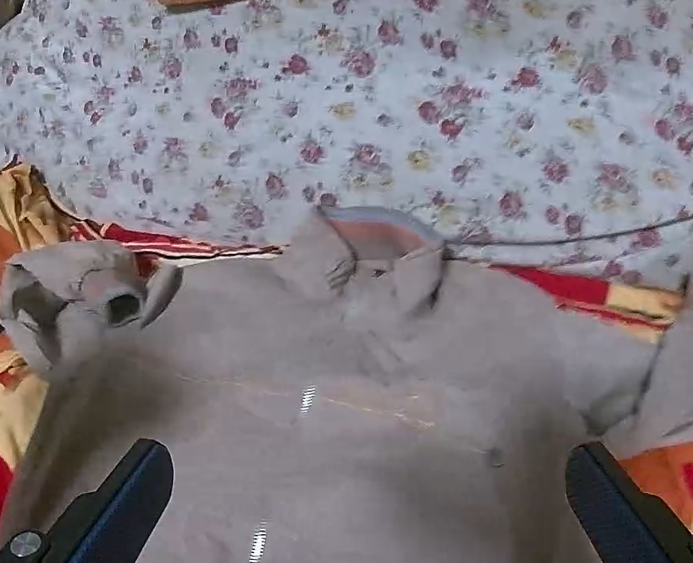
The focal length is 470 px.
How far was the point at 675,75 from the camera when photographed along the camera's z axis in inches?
15.20

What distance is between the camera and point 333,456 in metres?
0.316

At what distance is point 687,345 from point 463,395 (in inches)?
8.41

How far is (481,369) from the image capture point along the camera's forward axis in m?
0.359

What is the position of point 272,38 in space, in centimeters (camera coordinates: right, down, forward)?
(-8.9, -28.9, 50.4)

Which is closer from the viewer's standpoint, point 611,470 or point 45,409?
point 611,470

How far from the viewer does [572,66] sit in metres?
0.429

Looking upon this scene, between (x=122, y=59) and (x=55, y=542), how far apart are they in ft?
2.268

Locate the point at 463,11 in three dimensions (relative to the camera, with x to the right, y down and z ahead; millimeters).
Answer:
(122, -291, 435)

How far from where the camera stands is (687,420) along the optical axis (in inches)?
10.97

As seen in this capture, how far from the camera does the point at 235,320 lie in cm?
43.1

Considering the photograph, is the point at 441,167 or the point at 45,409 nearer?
the point at 45,409

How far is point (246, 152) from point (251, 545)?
42.2cm

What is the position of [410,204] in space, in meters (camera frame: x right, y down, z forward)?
(0.066, -0.081, 0.486)

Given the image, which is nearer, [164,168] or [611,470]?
[611,470]

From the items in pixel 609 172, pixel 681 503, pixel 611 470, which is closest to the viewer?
pixel 611 470

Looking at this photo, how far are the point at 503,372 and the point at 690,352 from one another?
0.177m

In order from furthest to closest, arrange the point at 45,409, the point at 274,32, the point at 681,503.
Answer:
the point at 274,32, the point at 45,409, the point at 681,503

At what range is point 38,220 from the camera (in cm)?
57.8

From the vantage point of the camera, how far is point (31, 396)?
392mm

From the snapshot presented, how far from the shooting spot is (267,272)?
492mm

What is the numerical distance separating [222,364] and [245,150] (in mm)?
267

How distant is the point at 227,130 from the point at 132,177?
0.165 meters
